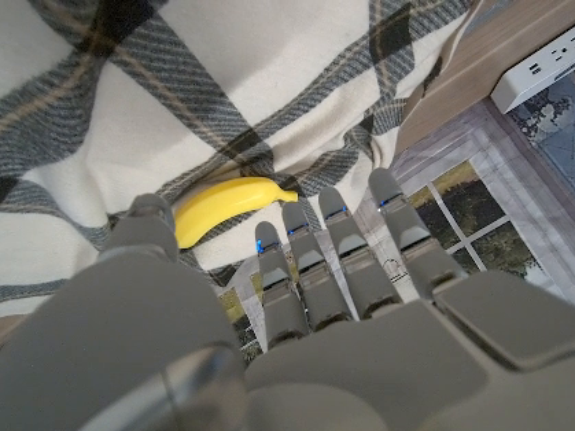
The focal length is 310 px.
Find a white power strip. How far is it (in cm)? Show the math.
Pixel: (568, 52)
Endpoints: (537, 50), (557, 80)
Size in pixels = √((557 - 537)² + (80 - 50)²) = 36 px
Physical size ≈ 5.9 cm
Distance = focal length · physical size / size in pixels = 310 · 5.9 / 36 = 50.8 cm
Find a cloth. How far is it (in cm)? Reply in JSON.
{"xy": [58, 107], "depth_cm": 16.5}
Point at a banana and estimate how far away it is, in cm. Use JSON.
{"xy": [239, 196], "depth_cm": 32.8}
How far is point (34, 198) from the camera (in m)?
0.245
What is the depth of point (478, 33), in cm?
36.1
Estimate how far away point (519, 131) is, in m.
0.568
